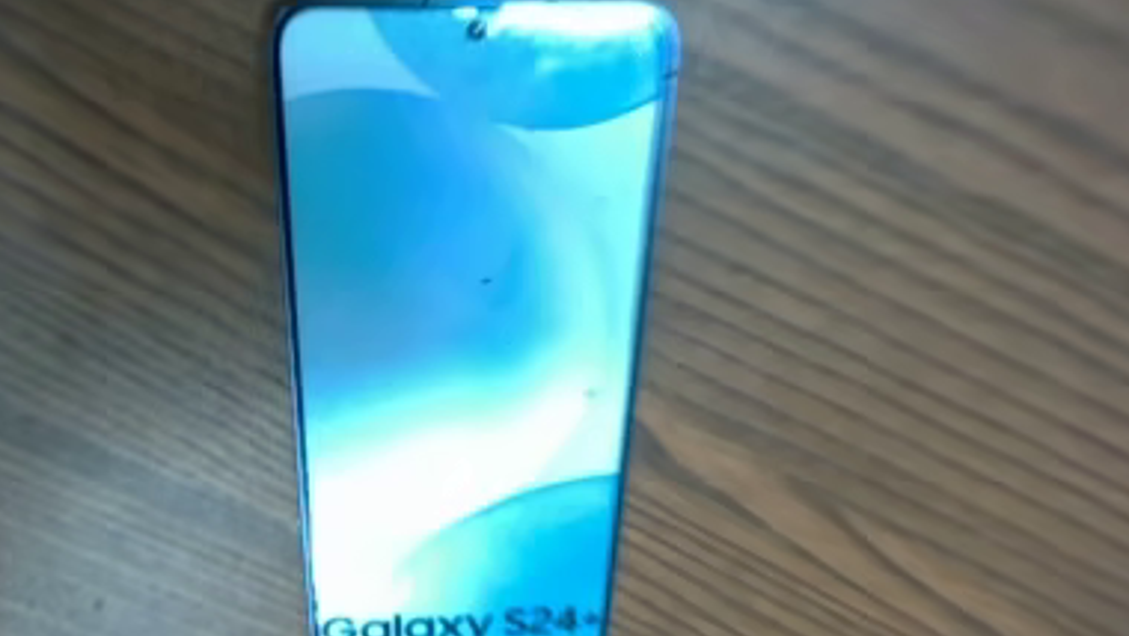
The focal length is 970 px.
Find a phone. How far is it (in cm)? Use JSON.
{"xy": [470, 105], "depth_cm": 18.4}
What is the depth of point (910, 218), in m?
0.21
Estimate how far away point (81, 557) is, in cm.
23.1
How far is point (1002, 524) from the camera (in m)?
0.26
